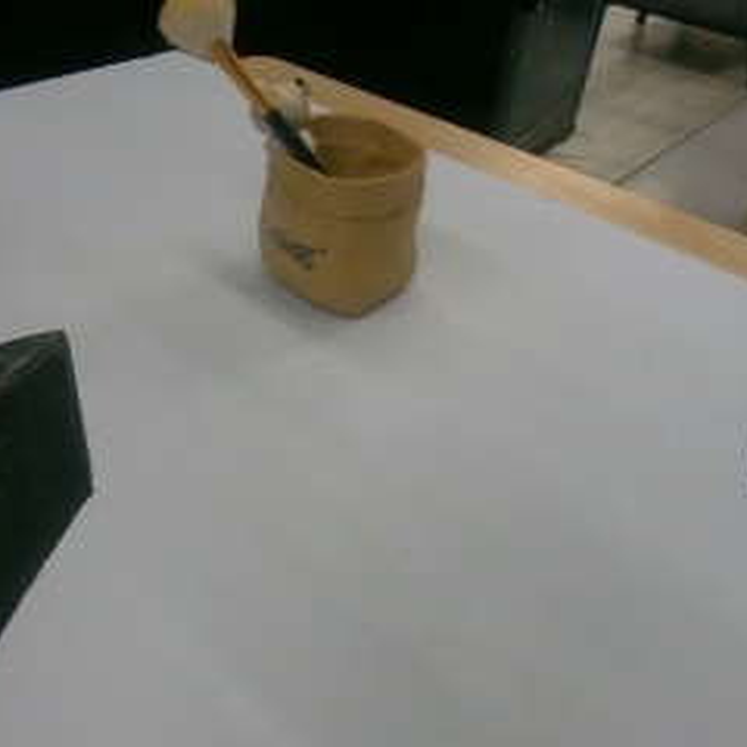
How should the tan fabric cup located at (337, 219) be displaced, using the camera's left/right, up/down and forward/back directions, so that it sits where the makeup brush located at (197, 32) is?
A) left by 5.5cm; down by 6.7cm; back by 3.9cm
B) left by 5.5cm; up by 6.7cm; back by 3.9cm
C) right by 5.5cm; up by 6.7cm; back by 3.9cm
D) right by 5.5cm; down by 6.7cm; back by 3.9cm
B) left by 5.5cm; up by 6.7cm; back by 3.9cm
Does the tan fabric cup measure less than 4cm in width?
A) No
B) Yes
A) No
